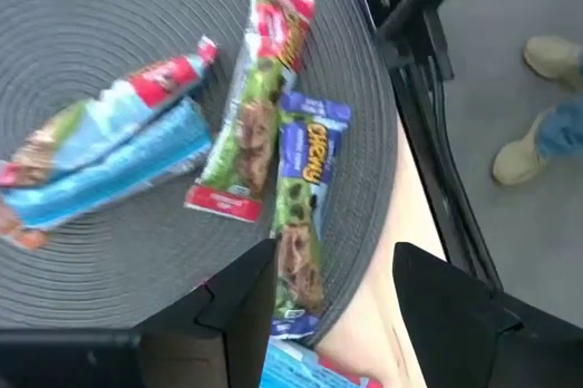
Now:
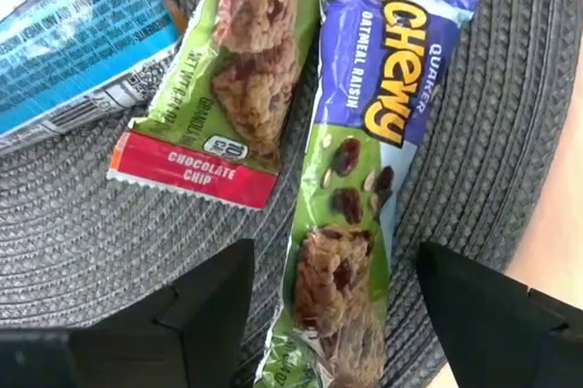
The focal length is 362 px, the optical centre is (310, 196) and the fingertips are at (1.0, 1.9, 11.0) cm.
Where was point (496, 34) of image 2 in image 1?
[360, 131]
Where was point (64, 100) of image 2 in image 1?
[157, 172]
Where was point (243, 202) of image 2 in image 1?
[245, 217]
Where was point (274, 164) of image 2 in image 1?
[260, 197]
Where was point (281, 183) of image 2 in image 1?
[263, 208]
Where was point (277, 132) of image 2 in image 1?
[262, 181]
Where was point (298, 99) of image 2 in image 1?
[271, 167]
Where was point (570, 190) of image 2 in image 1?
[402, 199]
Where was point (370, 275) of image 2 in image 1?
[310, 244]
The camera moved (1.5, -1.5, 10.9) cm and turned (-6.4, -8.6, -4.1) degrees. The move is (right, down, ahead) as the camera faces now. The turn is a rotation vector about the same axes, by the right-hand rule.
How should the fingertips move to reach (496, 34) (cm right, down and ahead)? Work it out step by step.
Same point in image 1: (360, 131)
Lens distortion: small
Corrected for the turn = (360, 131) rotated by (6.4, 8.6, 4.1) degrees = (426, 91)
Parallax in x = 426 - 496 = -70 px
Pixels from centre = 426 - 310 = 116 px
Depth = (focal length * move right - pixels from centre * move ahead) / parallax = (362 * 1.5 - 116 * 10.9) / (-70) = (543 - 1264.4) / (-70) = -721.4 / (-70) = 10.3 cm
Right of the camera = (x - centre x) * depth / focal length = (496 - 310) * 10.3 / 362 = 5.3 cm
Down from the camera = (y - centre y) * depth / focal length = (34 - 196) * 10.3 / 362 = -4.6 cm
Offset = (right, down, depth) - fingertips = (5.3, -4.6, 10.3) - (1.0, 1.9, 11.0) = (4.3, -6.5, -0.7) cm
If I closed now, would that point be between the fingertips? no
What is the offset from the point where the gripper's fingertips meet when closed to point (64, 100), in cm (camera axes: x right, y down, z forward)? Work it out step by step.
Same point in image 1: (157, 172)
Lens distortion: small
Corrected for the turn = (157, 172) rotated by (6.4, 8.6, 4.1) degrees = (219, 124)
Parallax in x = 219 - 64 = 155 px
Pixels from centre = 219 - 310 = -91 px
Depth = (focal length * move right - pixels from centre * move ahead) / parallax = (362 * 1.5 - (-91) * 10.9) / 155 = (543 - (-991.9)) / 155 = 1534.9 / 155 = 9.9 cm
Right of the camera ~ -6.9 cm
Down from the camera ~ -2.7 cm
Offset = (right, down, depth) - fingertips = (-6.9, -2.7, 9.9) - (1.0, 1.9, 11.0) = (-7.9, -4.6, -1.1) cm
If I closed now, would that point be between the fingertips? no
